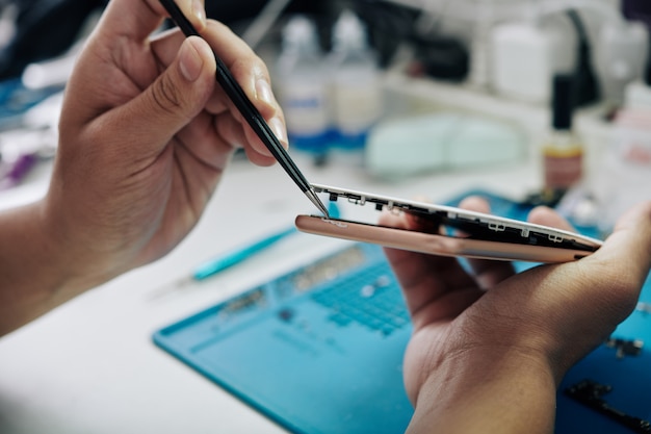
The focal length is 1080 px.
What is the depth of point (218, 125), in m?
0.638
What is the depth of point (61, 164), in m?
0.602
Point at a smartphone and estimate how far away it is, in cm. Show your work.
Pixel: (456, 220)
Edges: (300, 215), (597, 249)
Size in the image = √((597 − 300)² + (249 − 215)²) = 299 px
True size ≈ 13.5 cm
Depth = focal length × true size ÷ size in the image = 1080 × 13.5 ÷ 299 = 48.8 cm
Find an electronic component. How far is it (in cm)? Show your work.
Pixel: (602, 406)
Edges: (573, 385), (650, 432)
Size in the image = √((650 − 573)² + (432 − 385)²) = 90 px
True size ≈ 4.5 cm
Depth = focal length × true size ÷ size in the image = 1080 × 4.5 ÷ 90 = 54.0 cm
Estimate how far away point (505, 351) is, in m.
0.494
